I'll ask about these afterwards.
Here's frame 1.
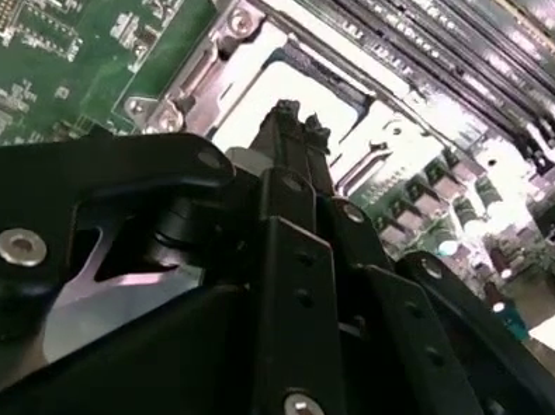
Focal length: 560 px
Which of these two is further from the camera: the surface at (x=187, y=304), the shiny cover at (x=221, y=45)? The shiny cover at (x=221, y=45) is the farther one.
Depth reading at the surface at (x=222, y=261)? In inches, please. Roughly 4.3 inches.
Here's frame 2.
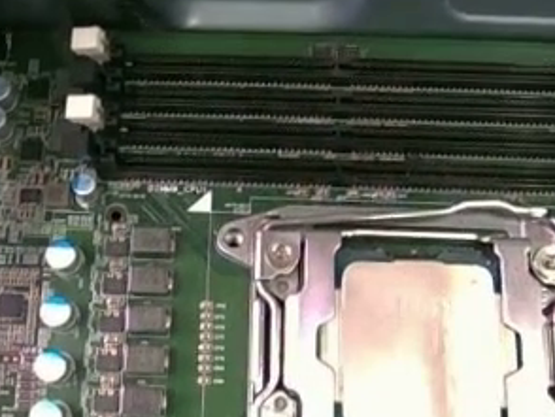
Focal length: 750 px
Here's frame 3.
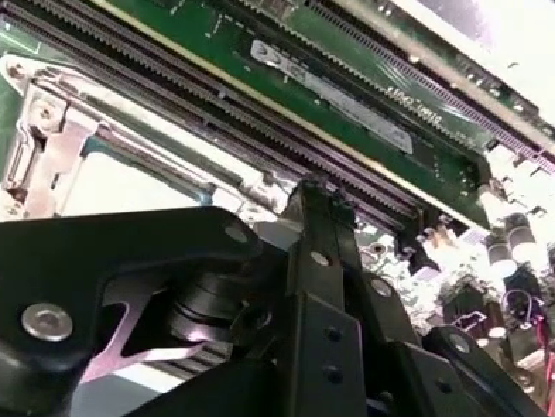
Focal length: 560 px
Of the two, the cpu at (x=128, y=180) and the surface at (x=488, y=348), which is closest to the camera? I'd say the cpu at (x=128, y=180).
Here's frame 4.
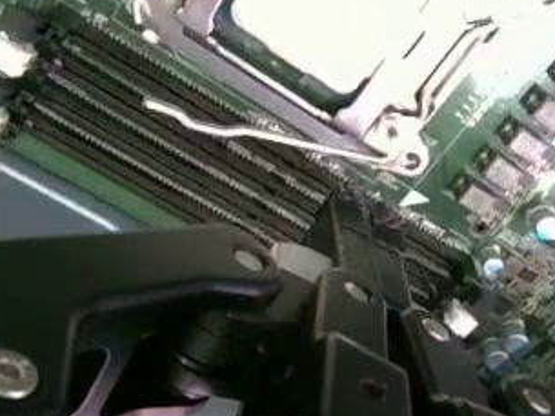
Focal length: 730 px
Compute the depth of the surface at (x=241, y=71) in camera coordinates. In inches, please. About 7.8 inches from the camera.
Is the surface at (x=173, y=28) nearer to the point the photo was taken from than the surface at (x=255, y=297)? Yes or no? no
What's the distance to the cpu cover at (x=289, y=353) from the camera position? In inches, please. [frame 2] The camera is 7.4 inches from the cpu cover at (x=289, y=353).
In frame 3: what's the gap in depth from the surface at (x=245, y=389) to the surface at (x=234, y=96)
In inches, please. I'd say 3.0 inches.
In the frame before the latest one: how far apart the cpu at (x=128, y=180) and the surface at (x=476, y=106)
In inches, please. Just about 4.0 inches.
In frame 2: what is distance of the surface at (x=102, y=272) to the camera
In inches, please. Depth: 7.7 inches.
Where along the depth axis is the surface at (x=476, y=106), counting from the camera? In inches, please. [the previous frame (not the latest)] Estimated at 5.7 inches.
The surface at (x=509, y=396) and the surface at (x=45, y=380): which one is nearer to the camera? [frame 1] the surface at (x=45, y=380)
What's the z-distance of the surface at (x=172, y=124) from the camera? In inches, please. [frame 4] Close to 8.1 inches.
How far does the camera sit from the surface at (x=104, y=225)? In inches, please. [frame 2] The depth is 7.9 inches.
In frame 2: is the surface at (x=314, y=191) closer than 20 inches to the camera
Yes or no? yes
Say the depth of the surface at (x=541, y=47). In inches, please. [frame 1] Roughly 7.5 inches from the viewpoint.
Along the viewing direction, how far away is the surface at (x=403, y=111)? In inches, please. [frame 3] Maybe 6.1 inches.
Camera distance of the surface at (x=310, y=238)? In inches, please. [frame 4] 6.2 inches, roughly.
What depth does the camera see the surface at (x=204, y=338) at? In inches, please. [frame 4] It's about 4.1 inches away.
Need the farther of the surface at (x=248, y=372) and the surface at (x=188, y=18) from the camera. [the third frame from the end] The surface at (x=188, y=18), it's more distant.
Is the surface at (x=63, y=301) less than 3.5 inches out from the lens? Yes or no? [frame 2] no
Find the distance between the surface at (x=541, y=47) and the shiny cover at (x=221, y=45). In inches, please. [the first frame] The distance is about 4.3 inches.
